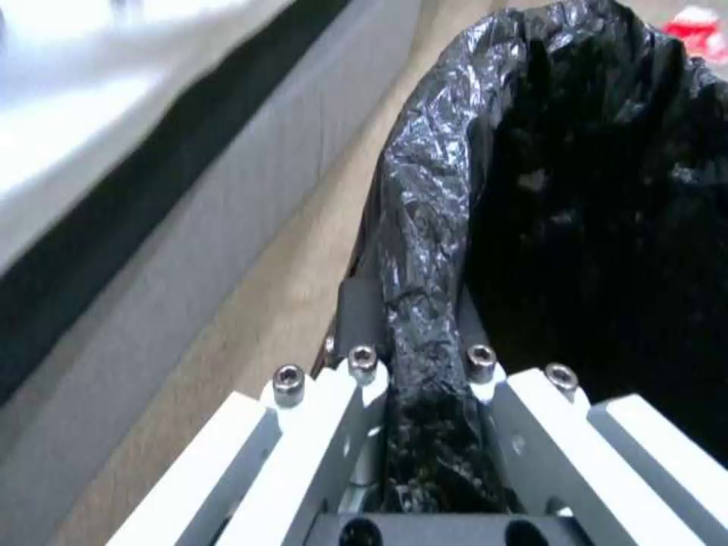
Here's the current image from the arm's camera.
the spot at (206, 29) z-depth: 26.6 centimetres.
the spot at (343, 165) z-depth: 69.9 centimetres.
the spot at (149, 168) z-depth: 31.1 centimetres.
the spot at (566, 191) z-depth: 19.0 centimetres.
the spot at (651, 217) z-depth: 18.2 centimetres.
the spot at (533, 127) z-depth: 16.8 centimetres.
